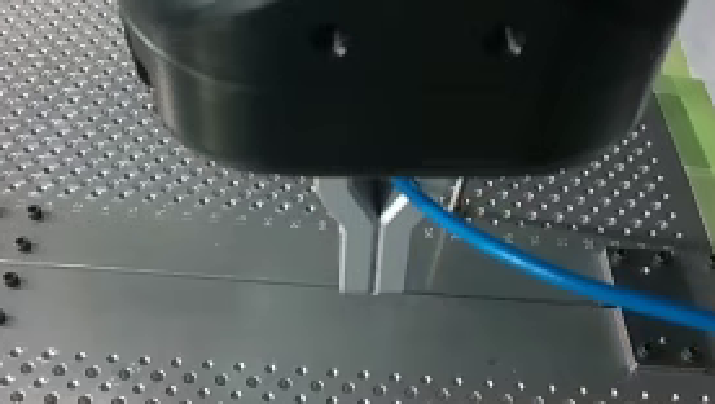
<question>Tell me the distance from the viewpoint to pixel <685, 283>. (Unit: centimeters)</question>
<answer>57.9</answer>
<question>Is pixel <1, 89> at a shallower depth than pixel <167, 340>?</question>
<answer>No</answer>
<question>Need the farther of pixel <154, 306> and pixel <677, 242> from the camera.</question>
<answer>pixel <677, 242></answer>
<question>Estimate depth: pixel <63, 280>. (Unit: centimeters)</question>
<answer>52.3</answer>
